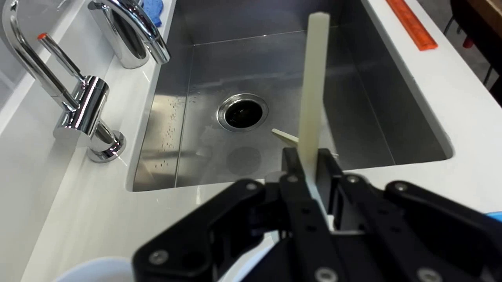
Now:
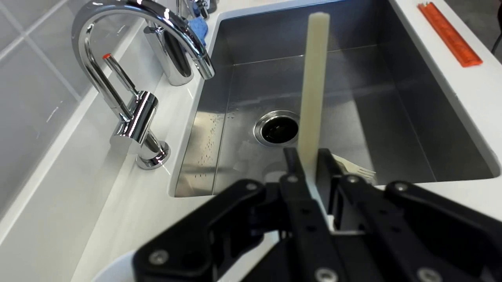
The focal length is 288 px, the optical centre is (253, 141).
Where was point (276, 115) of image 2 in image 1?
[239, 98]
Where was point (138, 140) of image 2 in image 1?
[87, 132]
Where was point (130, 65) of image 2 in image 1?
[74, 46]
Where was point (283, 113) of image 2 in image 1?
[247, 96]
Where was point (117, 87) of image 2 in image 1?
[58, 72]
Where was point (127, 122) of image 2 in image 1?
[72, 112]
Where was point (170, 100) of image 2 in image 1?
[123, 85]
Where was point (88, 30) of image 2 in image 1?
[12, 7]
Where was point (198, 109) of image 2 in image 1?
[156, 93]
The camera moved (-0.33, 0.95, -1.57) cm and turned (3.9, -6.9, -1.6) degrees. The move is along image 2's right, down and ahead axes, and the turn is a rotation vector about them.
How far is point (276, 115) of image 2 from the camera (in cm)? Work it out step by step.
In image 1: (239, 98)
Lens distortion: small
Corrected for the turn = (239, 98) rotated by (-3.9, 6.9, 1.6) degrees = (275, 118)
Parallax in y = 118 - 115 = 3 px, too small to triangulate
Estimated depth ~ 71.4 cm
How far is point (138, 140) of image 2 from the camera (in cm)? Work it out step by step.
In image 1: (87, 132)
Lens distortion: small
Corrected for the turn = (87, 132) rotated by (-3.9, 6.9, 1.6) degrees = (130, 148)
Parallax in x = 130 - 138 = -8 px, too small to triangulate
Estimated depth ~ 38.1 cm
